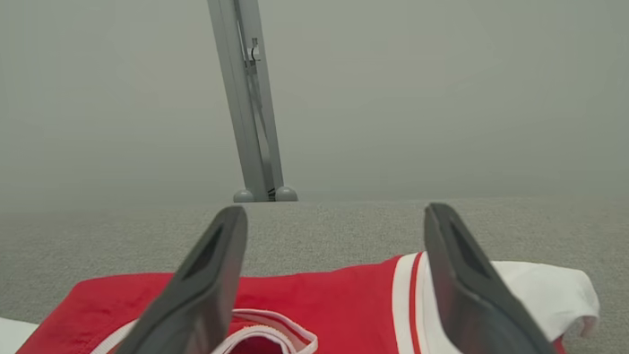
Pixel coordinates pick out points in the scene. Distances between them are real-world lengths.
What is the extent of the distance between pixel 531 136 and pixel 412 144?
0.605 feet

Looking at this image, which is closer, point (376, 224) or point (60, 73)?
point (376, 224)

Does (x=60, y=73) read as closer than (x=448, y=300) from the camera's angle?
No

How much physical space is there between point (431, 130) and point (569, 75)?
21.2 centimetres

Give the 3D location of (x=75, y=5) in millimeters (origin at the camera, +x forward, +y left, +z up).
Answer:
(695, 372, 266)

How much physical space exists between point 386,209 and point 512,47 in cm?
34.9

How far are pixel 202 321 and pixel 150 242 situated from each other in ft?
1.23

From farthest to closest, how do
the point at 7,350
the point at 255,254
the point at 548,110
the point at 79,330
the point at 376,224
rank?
the point at 548,110 > the point at 376,224 > the point at 255,254 > the point at 7,350 > the point at 79,330

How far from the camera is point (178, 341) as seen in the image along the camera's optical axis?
2.78 inches

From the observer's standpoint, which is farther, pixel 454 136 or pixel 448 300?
pixel 454 136

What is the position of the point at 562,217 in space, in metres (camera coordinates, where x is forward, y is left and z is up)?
(0.414, -0.237, -0.039)

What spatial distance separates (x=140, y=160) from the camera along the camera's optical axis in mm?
807

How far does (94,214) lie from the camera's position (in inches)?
20.09

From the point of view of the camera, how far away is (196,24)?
684mm

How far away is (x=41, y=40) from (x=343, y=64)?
0.49 meters

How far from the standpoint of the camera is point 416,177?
74.8 centimetres

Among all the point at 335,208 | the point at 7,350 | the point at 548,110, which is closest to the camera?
the point at 7,350

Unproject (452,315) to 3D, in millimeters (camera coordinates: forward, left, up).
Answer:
(81, -26, -26)

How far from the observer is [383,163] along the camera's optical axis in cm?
74.7

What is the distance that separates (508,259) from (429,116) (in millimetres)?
381

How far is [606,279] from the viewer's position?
12.69 inches

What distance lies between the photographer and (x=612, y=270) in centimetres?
33.2

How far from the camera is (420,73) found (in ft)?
2.19
